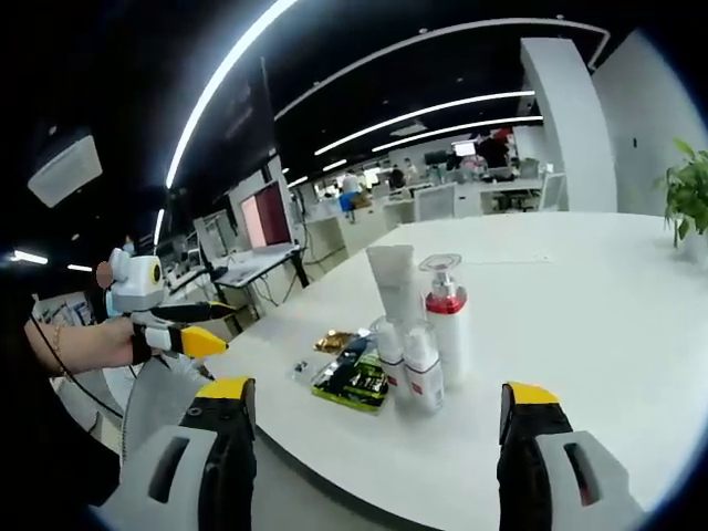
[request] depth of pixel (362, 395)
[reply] ~0.289 metres
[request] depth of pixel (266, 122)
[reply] ~0.503 metres
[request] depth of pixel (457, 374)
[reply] ~0.243 metres
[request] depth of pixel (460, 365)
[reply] ~0.238 metres
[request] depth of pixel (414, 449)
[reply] ~0.196 metres
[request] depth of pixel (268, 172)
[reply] ~0.794 metres
